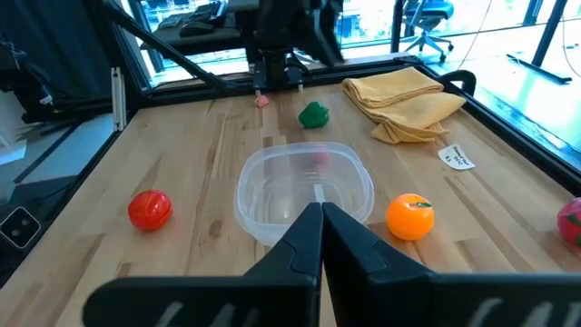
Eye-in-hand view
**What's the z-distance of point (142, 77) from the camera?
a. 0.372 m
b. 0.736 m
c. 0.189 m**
b. 0.736 m

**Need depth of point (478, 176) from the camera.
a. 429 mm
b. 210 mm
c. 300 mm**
a. 429 mm

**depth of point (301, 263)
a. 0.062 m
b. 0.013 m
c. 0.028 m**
a. 0.062 m

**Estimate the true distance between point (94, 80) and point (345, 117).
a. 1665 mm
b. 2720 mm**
b. 2720 mm

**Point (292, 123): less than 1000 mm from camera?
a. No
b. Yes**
b. Yes

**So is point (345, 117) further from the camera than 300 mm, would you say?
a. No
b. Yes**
b. Yes

